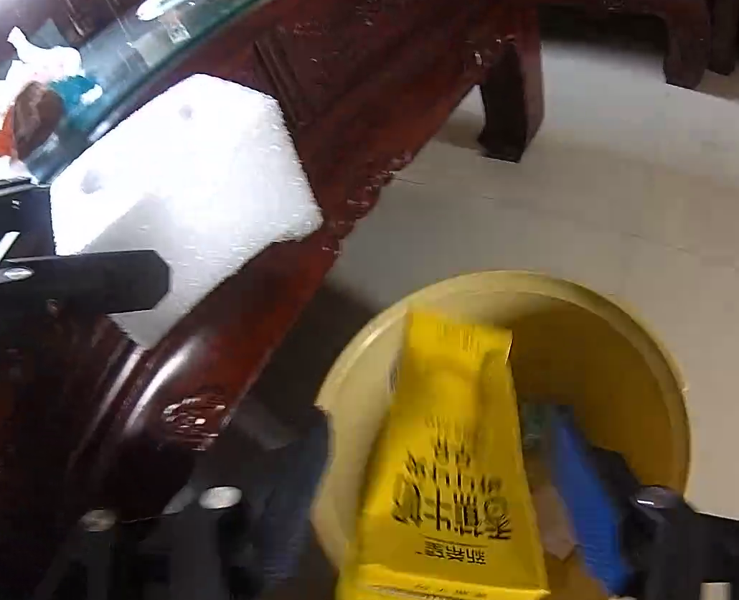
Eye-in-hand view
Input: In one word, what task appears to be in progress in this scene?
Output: Cleaning
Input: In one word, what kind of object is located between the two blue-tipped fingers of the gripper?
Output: Package
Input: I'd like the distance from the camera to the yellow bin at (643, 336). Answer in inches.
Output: Approx. 11.0 in
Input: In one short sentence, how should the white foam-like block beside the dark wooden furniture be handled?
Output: Grip it gently by its sides to avoid denting or crumbling it.
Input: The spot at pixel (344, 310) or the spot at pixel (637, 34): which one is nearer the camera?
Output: The spot at pixel (344, 310)
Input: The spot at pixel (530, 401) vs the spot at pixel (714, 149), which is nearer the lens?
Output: The spot at pixel (530, 401)
